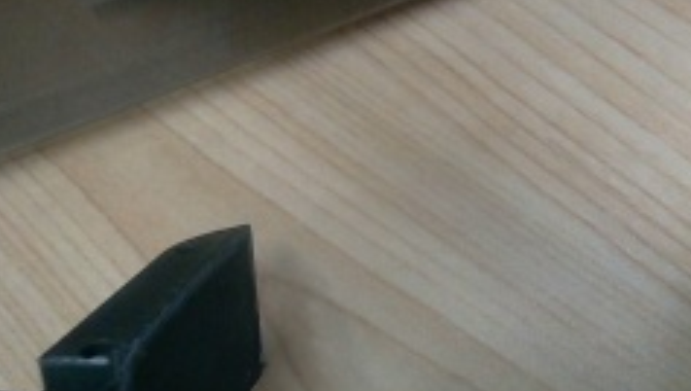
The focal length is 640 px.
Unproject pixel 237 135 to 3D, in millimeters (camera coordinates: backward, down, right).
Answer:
(-128, -11, -20)

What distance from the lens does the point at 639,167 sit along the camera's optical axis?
112 millimetres

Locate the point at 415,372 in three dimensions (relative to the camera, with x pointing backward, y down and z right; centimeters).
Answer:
(-9.8, 2.8, 1.1)

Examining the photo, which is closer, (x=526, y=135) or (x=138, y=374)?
(x=138, y=374)

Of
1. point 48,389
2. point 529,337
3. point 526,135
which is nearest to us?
point 48,389

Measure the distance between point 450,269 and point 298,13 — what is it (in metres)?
0.064

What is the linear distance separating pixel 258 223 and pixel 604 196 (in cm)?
6.3

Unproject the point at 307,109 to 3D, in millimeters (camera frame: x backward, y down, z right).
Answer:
(-129, -17, -7)

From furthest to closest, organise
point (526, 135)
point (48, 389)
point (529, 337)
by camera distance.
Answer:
point (526, 135) > point (529, 337) > point (48, 389)

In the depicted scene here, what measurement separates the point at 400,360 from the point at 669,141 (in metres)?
0.066

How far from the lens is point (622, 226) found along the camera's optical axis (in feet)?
0.348

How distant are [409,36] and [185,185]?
55 millimetres

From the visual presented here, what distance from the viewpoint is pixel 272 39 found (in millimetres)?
138

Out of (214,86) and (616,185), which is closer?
(616,185)

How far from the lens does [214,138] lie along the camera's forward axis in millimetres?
128

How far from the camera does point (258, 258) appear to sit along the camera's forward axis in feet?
0.374

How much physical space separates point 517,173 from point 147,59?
0.076 metres

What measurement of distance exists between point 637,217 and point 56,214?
105 mm

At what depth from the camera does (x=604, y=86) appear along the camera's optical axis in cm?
12.2

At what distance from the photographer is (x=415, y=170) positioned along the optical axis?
4.65 inches

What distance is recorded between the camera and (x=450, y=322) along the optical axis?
102mm

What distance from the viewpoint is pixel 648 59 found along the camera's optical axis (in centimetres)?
12.5

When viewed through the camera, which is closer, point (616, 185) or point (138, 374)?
point (138, 374)
